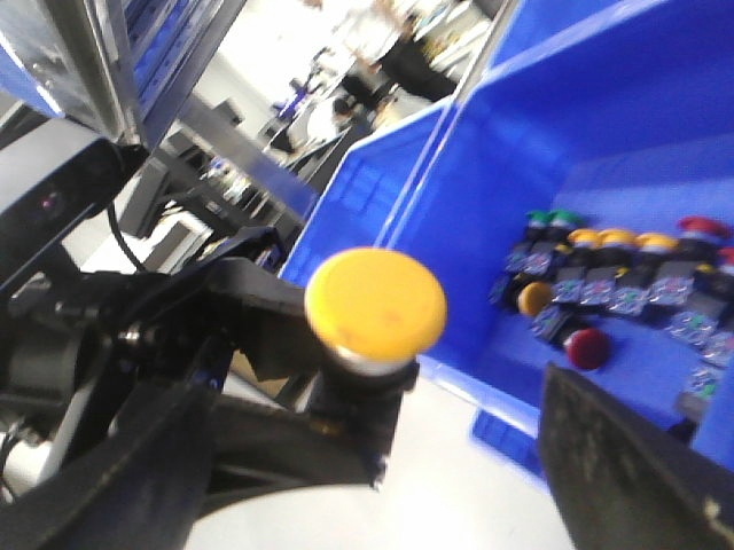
> From the surface at 396,238, how far is the surface at 609,266, in centimeters? Roughly is fine. Use a full sentence.
From the surface at 396,238 to the surface at 609,266 it is 21 cm.
> If I'm looking through this camera, how far away is the surface at 450,203, in centimeters? Roughly is fine. Use a full sentence.
In camera coordinates, the surface at 450,203 has a depth of 63 cm.
> Kindly provide the distance between the surface at 543,442 and the surface at 606,188. Use centimeters. Roughly is fine. Use a full sentence.
The surface at 606,188 lies at a distance from the surface at 543,442 of about 56 cm.
